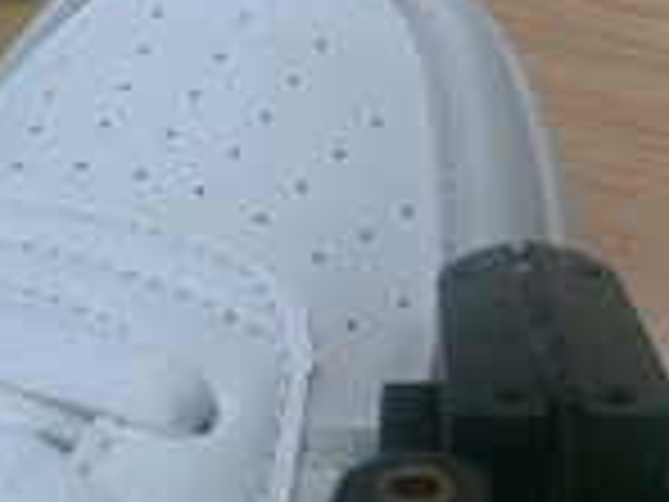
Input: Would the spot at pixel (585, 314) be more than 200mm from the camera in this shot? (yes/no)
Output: No.
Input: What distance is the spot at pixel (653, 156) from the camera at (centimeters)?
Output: About 17.7cm.
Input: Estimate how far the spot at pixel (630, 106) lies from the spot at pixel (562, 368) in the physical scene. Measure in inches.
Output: About 4.4in.
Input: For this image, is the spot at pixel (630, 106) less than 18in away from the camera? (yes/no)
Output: Yes.
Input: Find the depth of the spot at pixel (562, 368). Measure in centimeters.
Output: About 8.5cm.
